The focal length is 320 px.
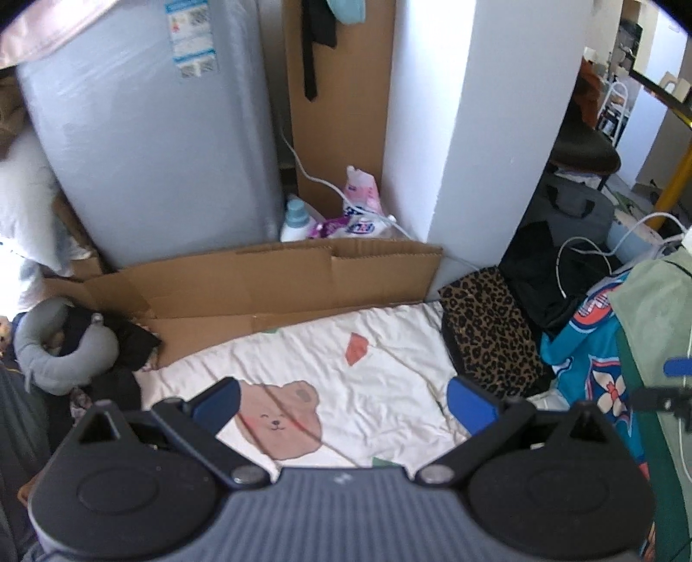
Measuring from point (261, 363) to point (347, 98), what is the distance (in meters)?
0.66

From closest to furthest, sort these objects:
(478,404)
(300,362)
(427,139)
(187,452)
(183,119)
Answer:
(187,452), (478,404), (183,119), (427,139), (300,362)

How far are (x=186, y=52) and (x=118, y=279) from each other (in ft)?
1.82

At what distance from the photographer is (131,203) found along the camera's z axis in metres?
0.52

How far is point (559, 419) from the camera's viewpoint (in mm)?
73

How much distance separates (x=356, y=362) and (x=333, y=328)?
10.1 centimetres

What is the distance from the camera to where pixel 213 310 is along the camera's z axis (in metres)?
0.79

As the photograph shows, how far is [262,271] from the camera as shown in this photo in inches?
27.19

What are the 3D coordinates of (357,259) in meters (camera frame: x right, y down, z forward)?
(0.029, -0.094, 0.645)

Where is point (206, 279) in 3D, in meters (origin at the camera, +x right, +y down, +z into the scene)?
(-0.320, -0.062, 0.703)

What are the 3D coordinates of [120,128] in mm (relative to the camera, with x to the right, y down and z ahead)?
(-384, -305, 389)

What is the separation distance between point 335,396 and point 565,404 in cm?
54.5

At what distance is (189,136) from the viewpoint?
45.0 cm

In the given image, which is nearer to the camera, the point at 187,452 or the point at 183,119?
the point at 187,452

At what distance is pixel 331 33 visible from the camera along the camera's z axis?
19.07 inches

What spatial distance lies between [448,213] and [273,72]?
1.711 ft

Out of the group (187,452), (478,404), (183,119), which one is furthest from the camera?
(183,119)

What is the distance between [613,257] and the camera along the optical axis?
691mm

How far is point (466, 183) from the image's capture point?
534 mm

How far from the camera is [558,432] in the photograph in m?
0.07

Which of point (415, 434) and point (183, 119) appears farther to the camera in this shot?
point (415, 434)

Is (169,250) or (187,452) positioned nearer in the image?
(187,452)

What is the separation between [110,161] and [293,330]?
0.55 metres
